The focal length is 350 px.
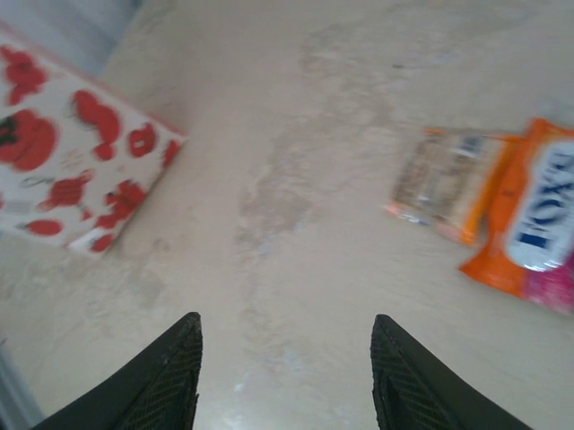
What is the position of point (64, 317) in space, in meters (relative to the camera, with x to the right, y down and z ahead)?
(-0.302, 0.144, 0.480)

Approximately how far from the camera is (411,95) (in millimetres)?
347

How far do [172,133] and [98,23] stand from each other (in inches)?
17.56

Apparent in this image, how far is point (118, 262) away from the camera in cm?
46.5

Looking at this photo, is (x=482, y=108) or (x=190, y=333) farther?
(x=482, y=108)

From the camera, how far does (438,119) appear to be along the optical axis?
324 mm

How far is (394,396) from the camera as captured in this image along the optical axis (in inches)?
2.98

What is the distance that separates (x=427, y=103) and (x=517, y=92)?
0.237 feet

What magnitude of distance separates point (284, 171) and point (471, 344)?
23.7 centimetres

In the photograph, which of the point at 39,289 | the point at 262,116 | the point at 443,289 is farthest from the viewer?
the point at 39,289

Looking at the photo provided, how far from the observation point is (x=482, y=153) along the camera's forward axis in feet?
0.905

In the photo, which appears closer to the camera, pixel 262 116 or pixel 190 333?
pixel 190 333

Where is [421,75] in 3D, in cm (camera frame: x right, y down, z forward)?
(13.5, -13.6, 34.9)

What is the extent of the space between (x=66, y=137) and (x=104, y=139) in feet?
0.132

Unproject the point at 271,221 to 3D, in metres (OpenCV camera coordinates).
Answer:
(-0.014, 0.009, 0.373)

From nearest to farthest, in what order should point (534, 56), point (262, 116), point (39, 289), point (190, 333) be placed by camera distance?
point (190, 333) < point (534, 56) < point (262, 116) < point (39, 289)

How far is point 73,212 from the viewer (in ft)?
1.285

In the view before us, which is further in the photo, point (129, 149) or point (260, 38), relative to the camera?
point (260, 38)

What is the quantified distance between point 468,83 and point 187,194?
332 mm

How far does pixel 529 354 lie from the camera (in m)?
0.236

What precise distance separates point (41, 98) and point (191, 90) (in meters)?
0.233

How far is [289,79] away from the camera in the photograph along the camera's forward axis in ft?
1.422

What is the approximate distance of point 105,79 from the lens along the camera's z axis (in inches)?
26.20
